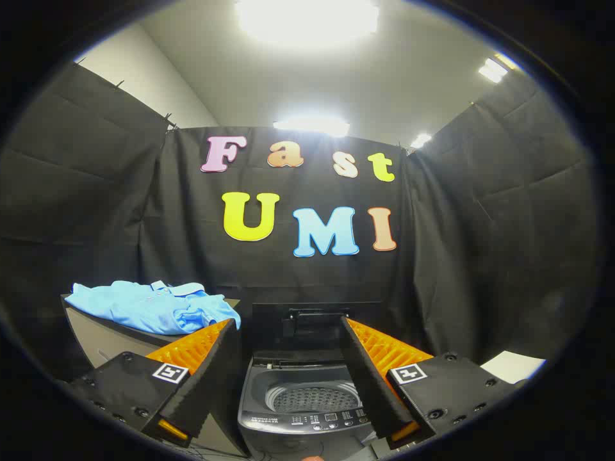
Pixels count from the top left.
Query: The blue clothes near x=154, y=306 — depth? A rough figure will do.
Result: 30 centimetres
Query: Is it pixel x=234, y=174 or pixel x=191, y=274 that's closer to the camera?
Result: Pixel x=191, y=274
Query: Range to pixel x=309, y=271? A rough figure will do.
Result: 105 centimetres
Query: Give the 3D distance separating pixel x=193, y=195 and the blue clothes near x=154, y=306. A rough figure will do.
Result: 88 centimetres
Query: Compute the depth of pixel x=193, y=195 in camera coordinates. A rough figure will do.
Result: 102 centimetres
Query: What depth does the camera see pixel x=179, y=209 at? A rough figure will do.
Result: 97 centimetres
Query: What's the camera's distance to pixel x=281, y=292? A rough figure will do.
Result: 101 centimetres
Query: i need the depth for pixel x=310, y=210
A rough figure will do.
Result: 114 centimetres
